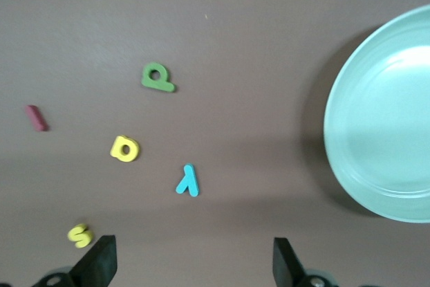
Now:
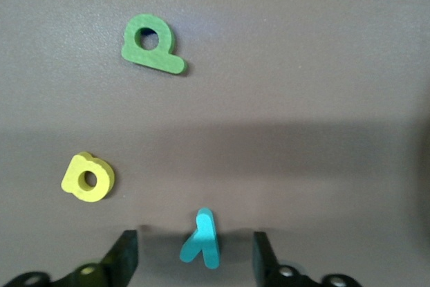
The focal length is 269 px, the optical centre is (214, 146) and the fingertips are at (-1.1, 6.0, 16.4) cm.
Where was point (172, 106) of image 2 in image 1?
[168, 108]
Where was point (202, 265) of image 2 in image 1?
[188, 194]
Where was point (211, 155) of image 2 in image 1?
[190, 134]
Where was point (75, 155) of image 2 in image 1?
[117, 136]
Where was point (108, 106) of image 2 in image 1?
[134, 110]
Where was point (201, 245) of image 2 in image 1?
[187, 183]
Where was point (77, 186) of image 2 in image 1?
[119, 153]
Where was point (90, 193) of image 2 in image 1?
[126, 157]
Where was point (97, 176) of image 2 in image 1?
[130, 147]
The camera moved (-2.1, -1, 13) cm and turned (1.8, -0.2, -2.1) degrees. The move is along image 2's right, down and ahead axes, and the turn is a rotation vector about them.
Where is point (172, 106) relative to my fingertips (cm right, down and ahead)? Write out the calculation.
In image 1: (168, 108)
Lens distortion: small
With the camera's turn undone = (168, 108) rotated by (-1.8, 0.2, 2.1) degrees = (170, 115)
Disparity in y = 115 − 106 = 9 px, too small to triangulate
Estimated depth ≈ 14.4 cm
Right of the camera = (x − centre x) × depth / focal length = (172 − 214) × 14.4 / 269 = -2.2 cm
Down from the camera = (y − centre y) × depth / focal length = (106 − 146) × 14.4 / 269 = -2.1 cm
From the fingertips = (right, down, depth) − fingertips = (-2.2, -2.1, 14.4) − (-1.1, 6.0, 16.4) = (-1.1, -8.1, -2.0) cm
Between the fingers? no
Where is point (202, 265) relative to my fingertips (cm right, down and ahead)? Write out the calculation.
In image 1: (188, 194)
Lens distortion: small
With the camera's turn undone = (188, 194) rotated by (-1.8, 0.2, 2.1) degrees = (187, 202)
Disparity in y = 202 − 265 = -63 px
Pixels from centre = 202 − 146 = 56 px
Depth = (focal length × move down − pixels from centre × move ahead) / disparity = (269 × (-1) − 56 × 13) / (-63) = (-269 − 728) / (-63) = -997 / (-63) = 15.8 cm
Right of the camera = (x − centre x) × depth / focal length = (202 − 214) × 15.8 / 269 = -0.7 cm
Down from the camera = (y − centre y) × depth / focal length = (265 − 146) × 15.8 / 269 = 7.0 cm
From the fingertips = (right, down, depth) − fingertips = (-0.7, 7.0, 15.8) − (-1.1, 6.0, 16.4) = (0.4, 1.0, -0.6) cm
Between the fingers? maybe
